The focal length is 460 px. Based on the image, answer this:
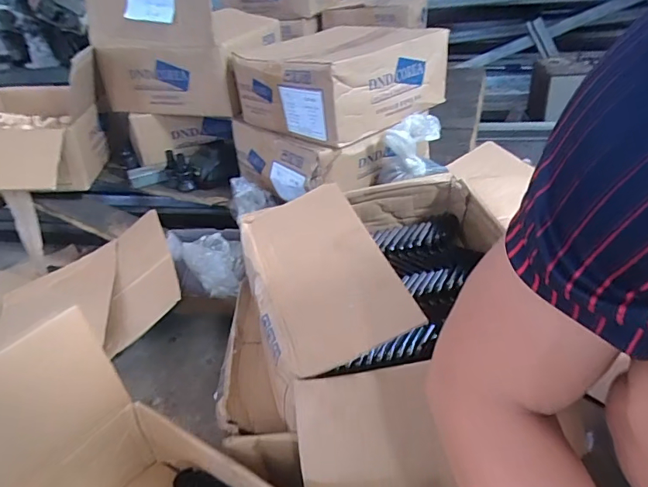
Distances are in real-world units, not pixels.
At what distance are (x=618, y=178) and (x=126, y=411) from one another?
1.786 feet

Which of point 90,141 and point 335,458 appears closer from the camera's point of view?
point 335,458

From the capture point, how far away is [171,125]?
3.413 ft

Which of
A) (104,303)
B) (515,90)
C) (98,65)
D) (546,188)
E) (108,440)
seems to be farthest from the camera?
(515,90)

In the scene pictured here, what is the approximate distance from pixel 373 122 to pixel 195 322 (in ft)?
1.647

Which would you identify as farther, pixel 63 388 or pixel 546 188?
pixel 63 388

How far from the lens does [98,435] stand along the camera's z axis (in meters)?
0.516

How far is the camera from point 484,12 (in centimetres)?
232.9

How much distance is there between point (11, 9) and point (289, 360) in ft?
6.943

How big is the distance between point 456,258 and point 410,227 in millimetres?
85

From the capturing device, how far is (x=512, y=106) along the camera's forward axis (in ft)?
6.013

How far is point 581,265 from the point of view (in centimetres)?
21.0

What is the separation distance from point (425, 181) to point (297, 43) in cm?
48.0

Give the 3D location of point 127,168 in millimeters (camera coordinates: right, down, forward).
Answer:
(-450, -171, 1058)

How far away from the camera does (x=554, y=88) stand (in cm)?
146.8

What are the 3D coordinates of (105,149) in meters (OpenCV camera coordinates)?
(-0.528, -0.228, 1.117)

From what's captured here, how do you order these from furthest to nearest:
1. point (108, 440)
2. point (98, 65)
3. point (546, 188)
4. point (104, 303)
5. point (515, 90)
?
point (515, 90), point (98, 65), point (104, 303), point (108, 440), point (546, 188)

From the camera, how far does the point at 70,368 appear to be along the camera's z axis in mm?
481

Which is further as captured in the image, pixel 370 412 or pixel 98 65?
pixel 98 65

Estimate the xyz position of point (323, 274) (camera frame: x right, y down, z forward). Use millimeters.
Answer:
(0, 36, 532)

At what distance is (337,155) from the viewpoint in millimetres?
781

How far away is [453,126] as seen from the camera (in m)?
1.168

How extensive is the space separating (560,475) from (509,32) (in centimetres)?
245.1
